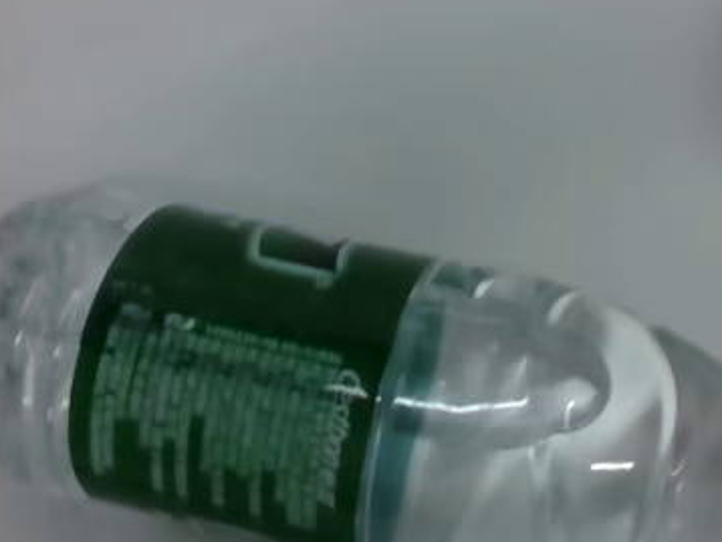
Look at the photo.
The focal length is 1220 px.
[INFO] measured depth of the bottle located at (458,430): 20.6 cm
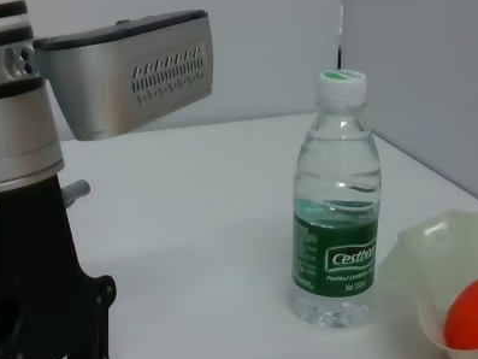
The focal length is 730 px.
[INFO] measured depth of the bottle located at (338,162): 47.3 cm
